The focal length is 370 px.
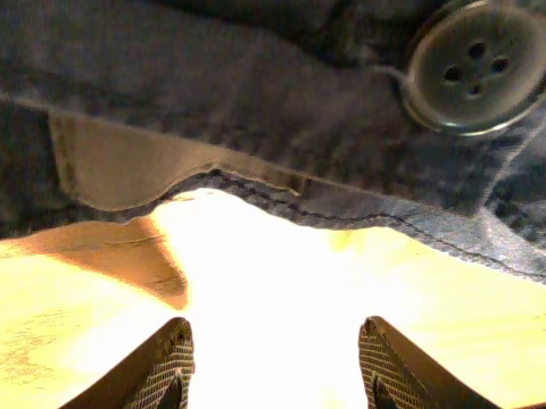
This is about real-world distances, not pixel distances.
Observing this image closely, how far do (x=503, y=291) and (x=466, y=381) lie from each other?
0.082 metres

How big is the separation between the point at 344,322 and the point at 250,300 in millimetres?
35

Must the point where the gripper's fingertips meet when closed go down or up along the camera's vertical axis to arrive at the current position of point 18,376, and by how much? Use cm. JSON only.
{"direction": "down", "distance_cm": 1.9}

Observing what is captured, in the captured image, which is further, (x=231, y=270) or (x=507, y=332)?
(x=507, y=332)

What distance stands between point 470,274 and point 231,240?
0.250 feet

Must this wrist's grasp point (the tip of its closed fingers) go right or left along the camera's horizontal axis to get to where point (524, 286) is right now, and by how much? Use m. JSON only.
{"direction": "right", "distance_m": 0.084}

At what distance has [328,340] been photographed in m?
0.126

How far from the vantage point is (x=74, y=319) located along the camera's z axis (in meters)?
0.098

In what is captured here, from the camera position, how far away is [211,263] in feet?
0.297

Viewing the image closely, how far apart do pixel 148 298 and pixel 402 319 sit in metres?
0.083

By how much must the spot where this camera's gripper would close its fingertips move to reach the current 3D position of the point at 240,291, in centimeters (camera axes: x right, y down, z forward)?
(-0.9, -1.0, 0.5)

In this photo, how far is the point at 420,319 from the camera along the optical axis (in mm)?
127

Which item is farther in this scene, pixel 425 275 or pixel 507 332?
pixel 507 332

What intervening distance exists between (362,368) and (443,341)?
0.065m

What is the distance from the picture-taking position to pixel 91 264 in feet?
0.280

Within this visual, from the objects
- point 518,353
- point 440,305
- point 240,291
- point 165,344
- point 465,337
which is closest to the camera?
point 165,344

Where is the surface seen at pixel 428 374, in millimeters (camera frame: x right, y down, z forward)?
(27, 29, 63)

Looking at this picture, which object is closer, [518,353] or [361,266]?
[361,266]

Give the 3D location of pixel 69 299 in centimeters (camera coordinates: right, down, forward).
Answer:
(-5.1, 2.4, 9.2)

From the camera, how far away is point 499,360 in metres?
0.165

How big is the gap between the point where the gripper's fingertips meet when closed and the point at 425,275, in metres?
0.049

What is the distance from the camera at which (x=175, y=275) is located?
0.092 m

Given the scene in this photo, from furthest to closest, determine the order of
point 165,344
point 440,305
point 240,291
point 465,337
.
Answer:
point 465,337 > point 440,305 > point 240,291 > point 165,344

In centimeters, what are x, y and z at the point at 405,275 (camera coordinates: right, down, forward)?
(3.9, 2.1, 10.7)

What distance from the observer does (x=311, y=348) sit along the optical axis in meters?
0.129

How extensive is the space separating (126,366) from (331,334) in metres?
0.075

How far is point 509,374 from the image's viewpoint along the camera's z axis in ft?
0.594
